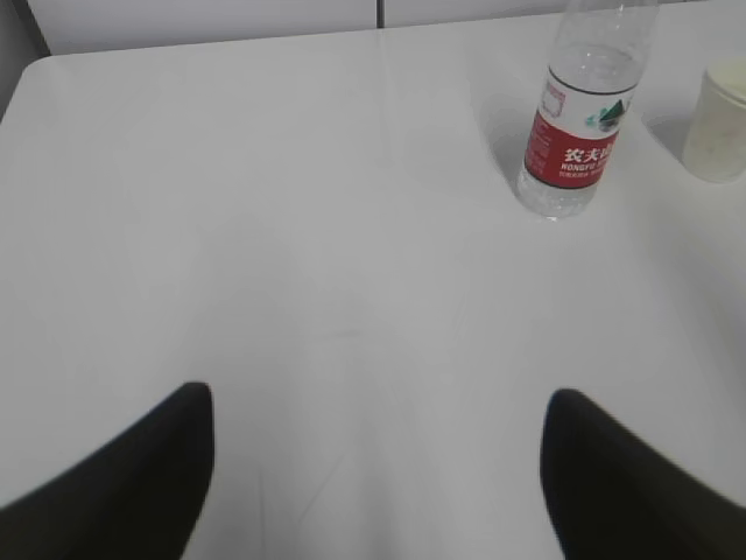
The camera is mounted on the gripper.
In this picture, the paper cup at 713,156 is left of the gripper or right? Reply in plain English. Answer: From the hand's current position, the paper cup at 713,156 is to the right.
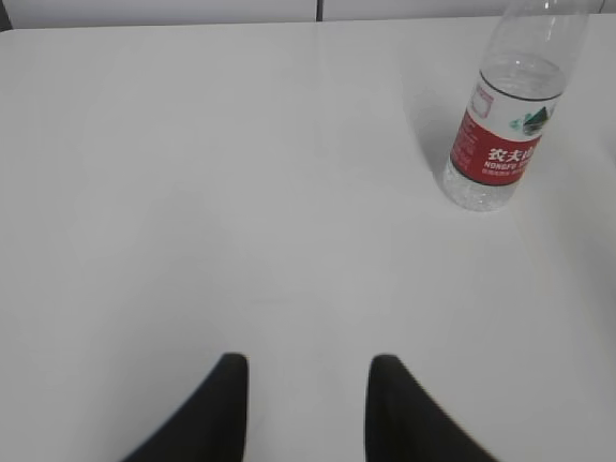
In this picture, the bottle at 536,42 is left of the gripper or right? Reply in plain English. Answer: From the hand's current position, the bottle at 536,42 is to the right.
